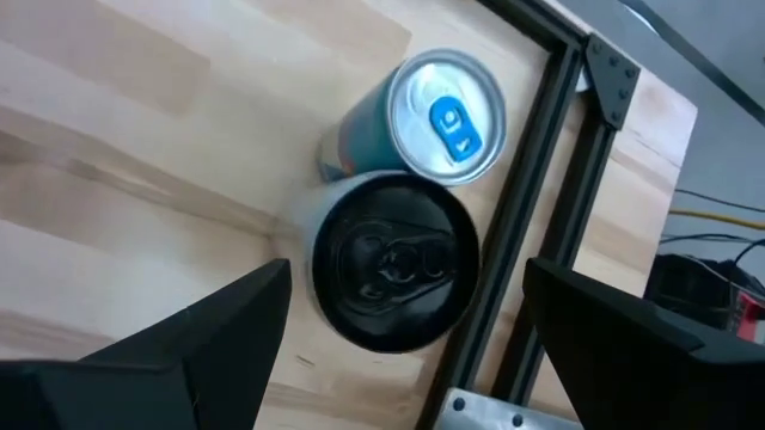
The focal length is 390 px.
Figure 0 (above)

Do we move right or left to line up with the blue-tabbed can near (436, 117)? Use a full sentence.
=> In this image, the blue-tabbed can near (436, 117) sits on the gripper's right.
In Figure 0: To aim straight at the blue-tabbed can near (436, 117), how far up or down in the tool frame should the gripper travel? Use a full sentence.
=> The vertical component of the blue-tabbed can near (436, 117)'s offset from the gripper axis, in the wrist image, is 3.8 cm up.
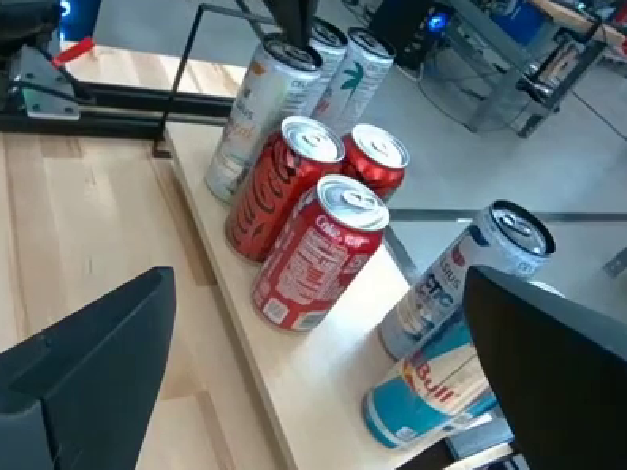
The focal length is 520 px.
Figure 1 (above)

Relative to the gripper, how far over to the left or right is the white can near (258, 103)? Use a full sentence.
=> The left/right displacement of the white can near (258, 103) relative to the tool tip is 3.1 cm left.
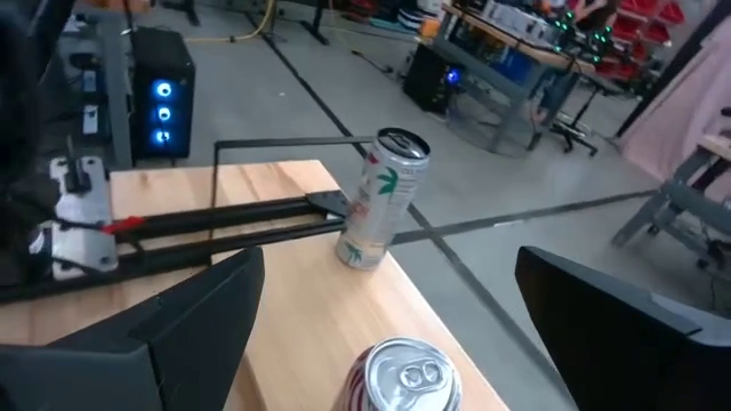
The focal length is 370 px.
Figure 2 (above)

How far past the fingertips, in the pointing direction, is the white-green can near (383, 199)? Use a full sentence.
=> In the pointing direction, the distance still to close between the jaws and the white-green can near (383, 199) is 24.1 cm.
